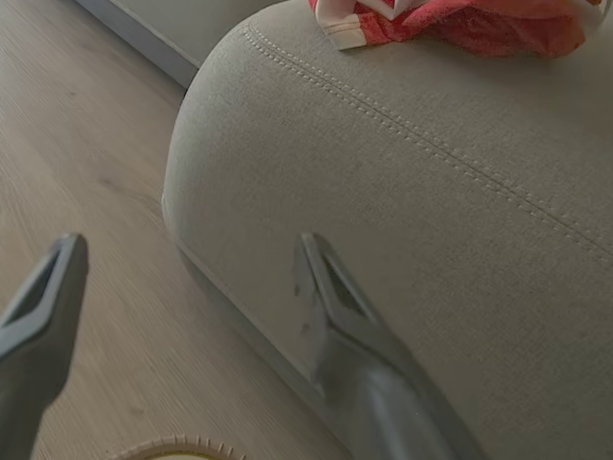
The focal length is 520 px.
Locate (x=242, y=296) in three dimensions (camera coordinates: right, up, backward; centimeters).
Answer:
(-5.8, -6.0, -46.7)

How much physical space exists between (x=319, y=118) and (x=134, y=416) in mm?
331

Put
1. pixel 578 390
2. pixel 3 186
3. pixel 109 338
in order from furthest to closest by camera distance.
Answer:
pixel 3 186 > pixel 109 338 > pixel 578 390

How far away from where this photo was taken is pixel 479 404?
35.1 cm

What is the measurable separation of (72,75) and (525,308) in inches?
33.25

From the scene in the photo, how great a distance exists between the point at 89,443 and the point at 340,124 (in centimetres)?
35.6

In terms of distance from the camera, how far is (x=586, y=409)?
1.035 feet

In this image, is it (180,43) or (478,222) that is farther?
(180,43)

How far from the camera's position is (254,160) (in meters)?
0.41

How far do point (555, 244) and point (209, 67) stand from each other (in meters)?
0.29

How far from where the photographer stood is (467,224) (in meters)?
0.33

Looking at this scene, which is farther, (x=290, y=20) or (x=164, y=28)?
(x=164, y=28)

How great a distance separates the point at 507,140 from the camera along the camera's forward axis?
0.34m

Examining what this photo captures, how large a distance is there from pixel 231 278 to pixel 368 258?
150 mm

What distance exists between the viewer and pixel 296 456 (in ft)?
1.70

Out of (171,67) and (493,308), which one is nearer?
(493,308)

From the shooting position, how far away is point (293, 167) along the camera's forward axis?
38.5 cm

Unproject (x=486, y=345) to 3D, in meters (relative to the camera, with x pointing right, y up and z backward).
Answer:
(0.103, -0.067, -0.337)

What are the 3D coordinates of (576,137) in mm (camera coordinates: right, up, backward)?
(162, 58, -348)

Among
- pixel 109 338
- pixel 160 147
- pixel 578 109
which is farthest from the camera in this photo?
pixel 160 147

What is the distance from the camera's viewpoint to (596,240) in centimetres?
31.3

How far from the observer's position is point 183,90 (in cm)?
93.6

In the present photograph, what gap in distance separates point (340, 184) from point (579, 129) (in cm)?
14.9
